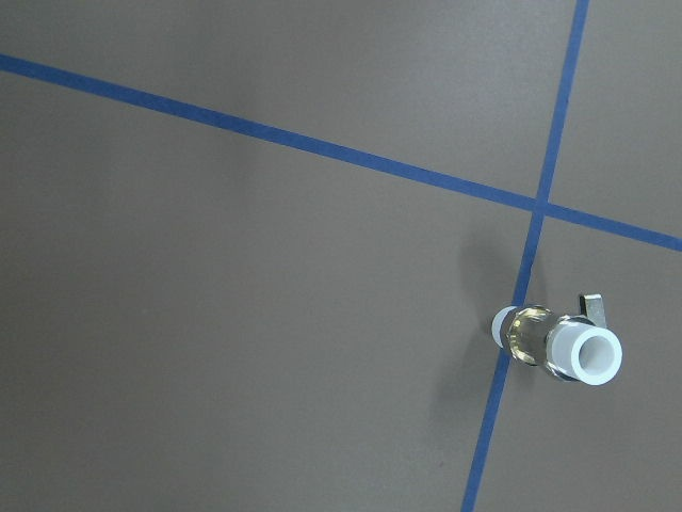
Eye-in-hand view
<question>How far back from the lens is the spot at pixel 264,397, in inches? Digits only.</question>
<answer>13.7</answer>
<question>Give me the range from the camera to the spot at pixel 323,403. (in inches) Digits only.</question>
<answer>13.9</answer>
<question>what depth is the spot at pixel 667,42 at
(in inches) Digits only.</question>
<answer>15.1</answer>
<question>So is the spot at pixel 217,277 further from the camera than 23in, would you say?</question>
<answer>no</answer>
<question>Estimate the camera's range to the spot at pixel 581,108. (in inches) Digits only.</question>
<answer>14.8</answer>
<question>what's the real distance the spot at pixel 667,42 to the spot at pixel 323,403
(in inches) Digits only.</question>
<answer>15.1</answer>
